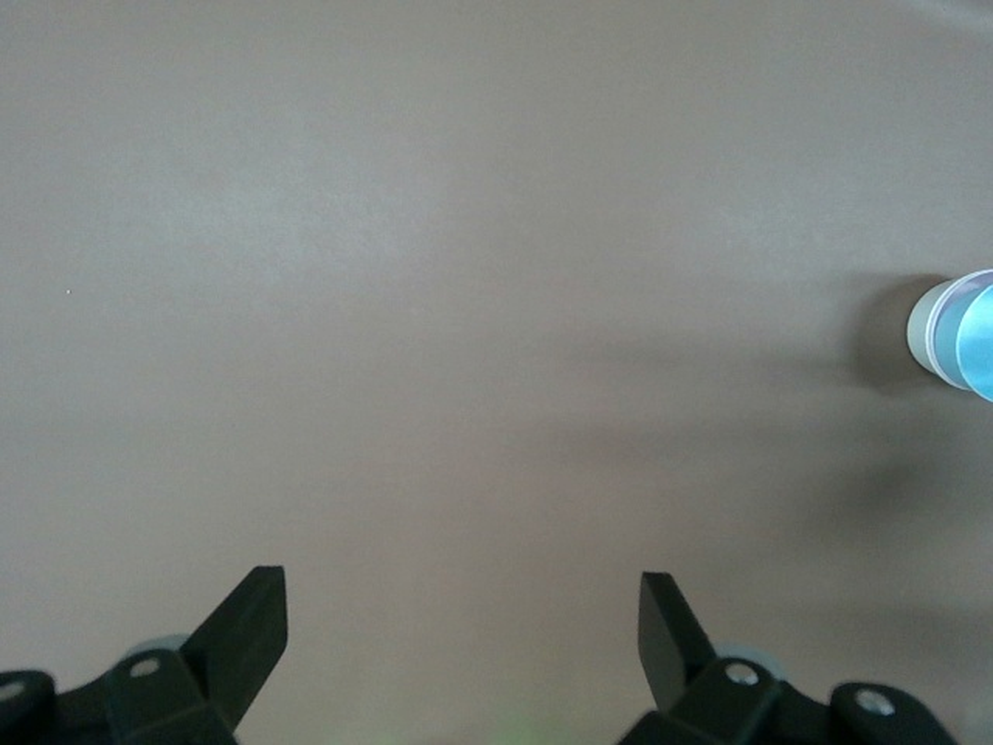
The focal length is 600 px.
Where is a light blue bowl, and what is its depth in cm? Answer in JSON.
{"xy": [964, 332], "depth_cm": 54.6}
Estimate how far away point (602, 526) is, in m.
0.644
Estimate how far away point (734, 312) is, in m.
0.614
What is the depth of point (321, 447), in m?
0.624
